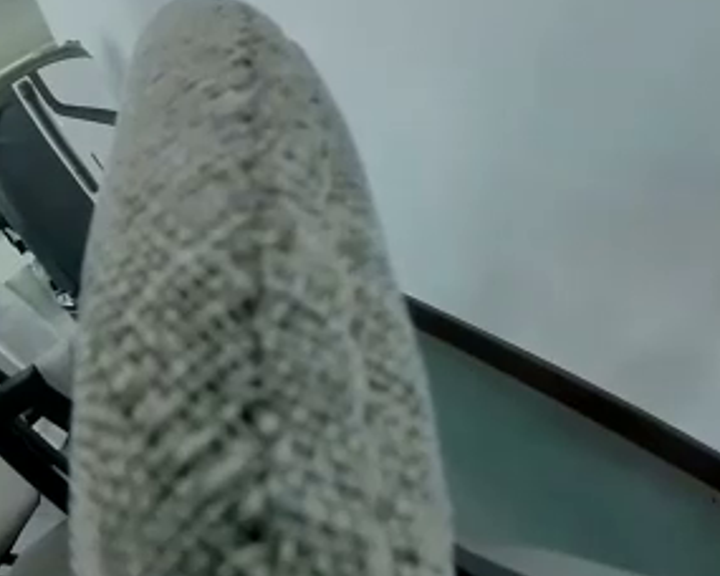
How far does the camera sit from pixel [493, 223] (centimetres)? Approximately 67.9 centimetres
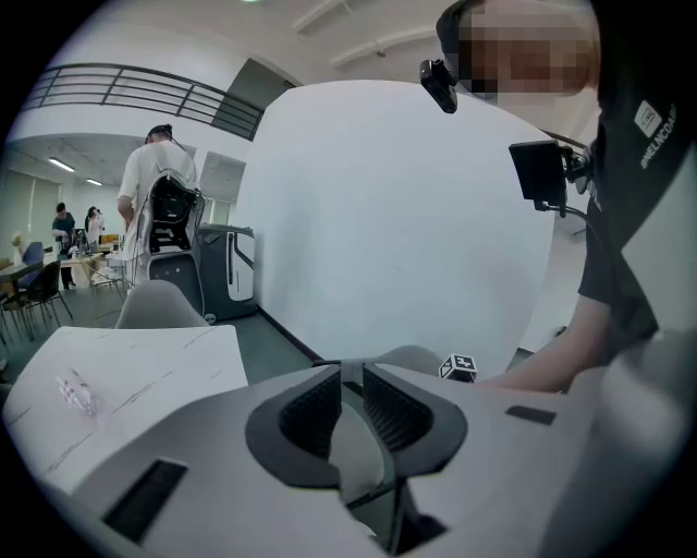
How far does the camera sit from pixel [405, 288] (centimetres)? Approximately 92.4 centimetres
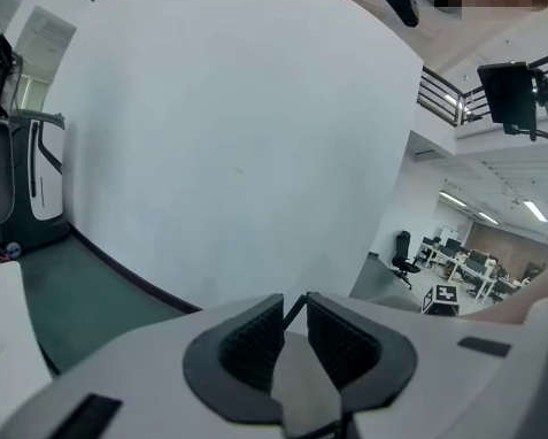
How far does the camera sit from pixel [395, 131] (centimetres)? Approximately 67.9 centimetres
